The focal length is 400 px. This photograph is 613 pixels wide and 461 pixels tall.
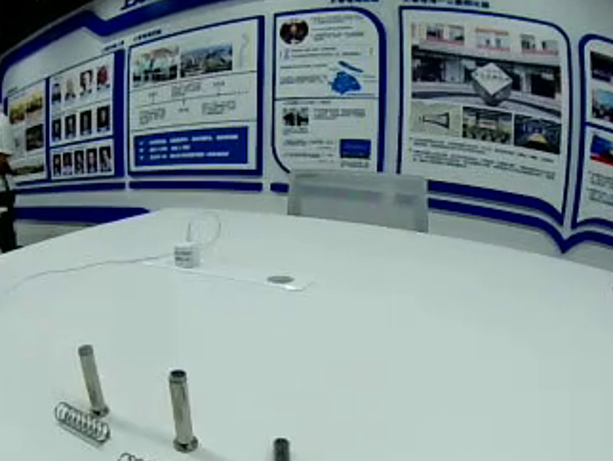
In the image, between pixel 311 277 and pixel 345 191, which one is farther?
pixel 345 191

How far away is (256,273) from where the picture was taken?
62.9 cm

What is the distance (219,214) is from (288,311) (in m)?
0.782

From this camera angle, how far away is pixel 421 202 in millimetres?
1212

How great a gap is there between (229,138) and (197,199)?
50.7 centimetres

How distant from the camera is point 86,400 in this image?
0.270 metres

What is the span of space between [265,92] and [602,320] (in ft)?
7.434

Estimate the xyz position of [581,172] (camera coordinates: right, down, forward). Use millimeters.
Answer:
(1487, -396, 1802)

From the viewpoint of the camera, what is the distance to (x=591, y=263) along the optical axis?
1.848 m

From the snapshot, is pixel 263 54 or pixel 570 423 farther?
pixel 263 54

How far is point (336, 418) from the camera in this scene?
0.910ft

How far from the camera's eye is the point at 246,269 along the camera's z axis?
2.118ft

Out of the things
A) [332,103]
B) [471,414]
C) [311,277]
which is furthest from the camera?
[332,103]

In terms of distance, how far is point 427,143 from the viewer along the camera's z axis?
2121 mm

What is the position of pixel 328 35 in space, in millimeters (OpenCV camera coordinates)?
(149, -1179, 2203)

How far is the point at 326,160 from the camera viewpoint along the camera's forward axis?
2363 mm

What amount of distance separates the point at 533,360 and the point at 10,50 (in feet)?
17.244

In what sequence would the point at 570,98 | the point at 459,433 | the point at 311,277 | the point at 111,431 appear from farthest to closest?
the point at 570,98 → the point at 311,277 → the point at 459,433 → the point at 111,431

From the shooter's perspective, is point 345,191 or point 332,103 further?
point 332,103

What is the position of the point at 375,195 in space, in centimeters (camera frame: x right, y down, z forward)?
(21.3, -11.2, 122.3)

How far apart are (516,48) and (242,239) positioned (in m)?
1.916

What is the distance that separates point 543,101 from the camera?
1824 millimetres

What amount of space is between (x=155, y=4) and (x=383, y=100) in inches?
74.69
